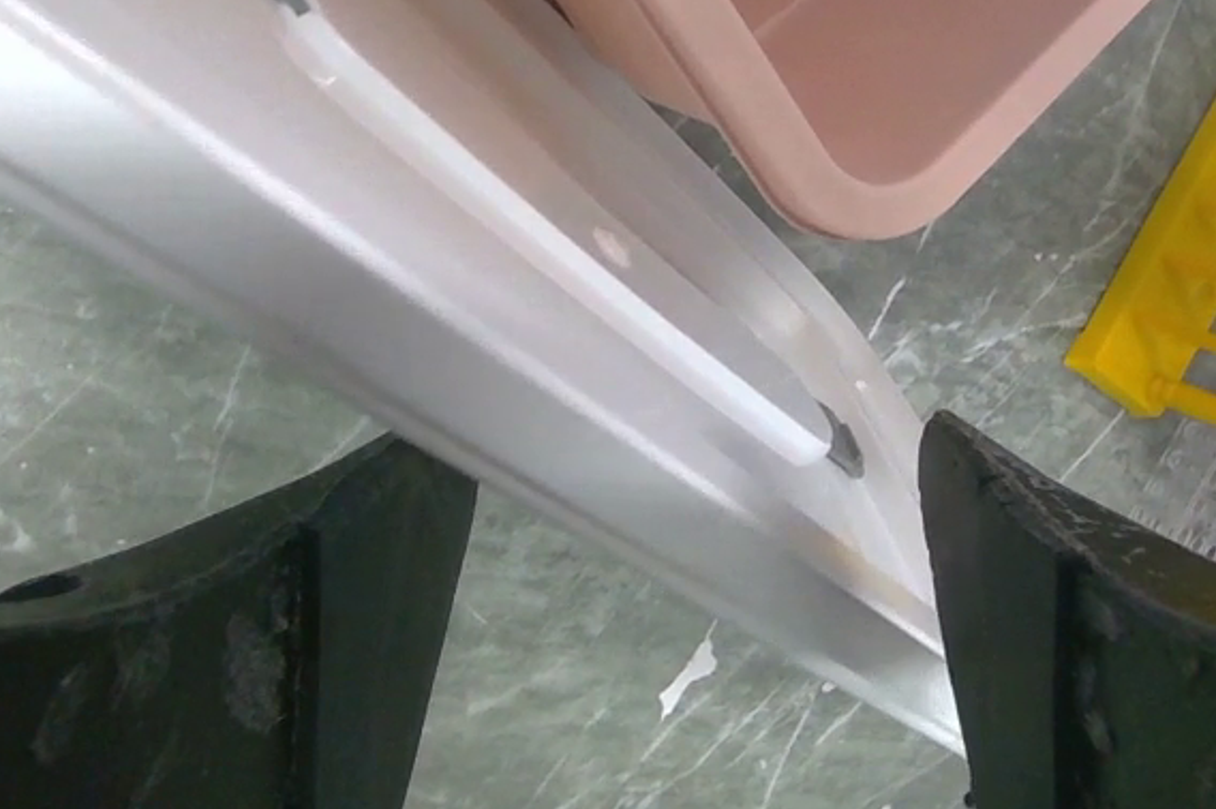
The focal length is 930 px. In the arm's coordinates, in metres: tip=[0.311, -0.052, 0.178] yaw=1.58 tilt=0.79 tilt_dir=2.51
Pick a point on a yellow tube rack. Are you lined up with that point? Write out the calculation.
Yellow tube rack: pixel (1180, 272)
Where the gripper would land if lowered straight down: (434, 234)
Error right in the picture ≈ 0.360 m
Error up in the picture ≈ -0.050 m
Picture right, in the arm's axes = (cos(yaw), sin(yaw)) = (cos(1.58), sin(1.58)) = (-0.009, 1.000)
Picture up, in the arm's axes = (-sin(yaw), cos(yaw)) = (-1.000, -0.009)
Move = error right × picture right + error up × picture up = 0.360 × (-0.009, 1.000) + (-0.050) × (-1.000, -0.009) = (0.047, 0.360) m
New position = tip + move = (0.311, -0.052) + (0.047, 0.360) = (0.358, 0.308) m
Length of the move = √(0.047² + 0.360²) = 0.363 m
Lined up (within 0.02 m)? 0.363 ≥ 0.02, so no
